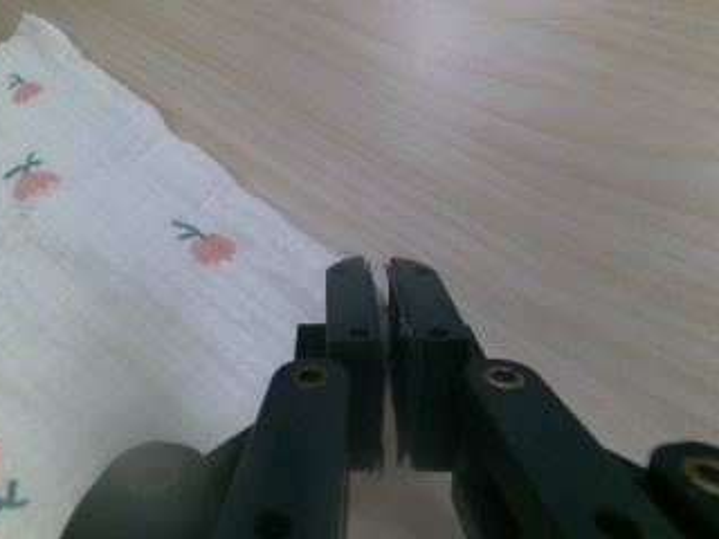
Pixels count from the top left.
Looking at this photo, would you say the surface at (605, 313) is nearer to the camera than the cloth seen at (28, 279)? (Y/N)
Y.
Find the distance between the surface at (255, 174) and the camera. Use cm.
17.1 centimetres.
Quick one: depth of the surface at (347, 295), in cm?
8.9 centimetres.
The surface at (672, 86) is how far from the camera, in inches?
6.5 inches.
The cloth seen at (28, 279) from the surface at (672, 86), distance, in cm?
22.5 centimetres.
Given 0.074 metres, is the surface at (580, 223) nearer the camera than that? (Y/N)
N.
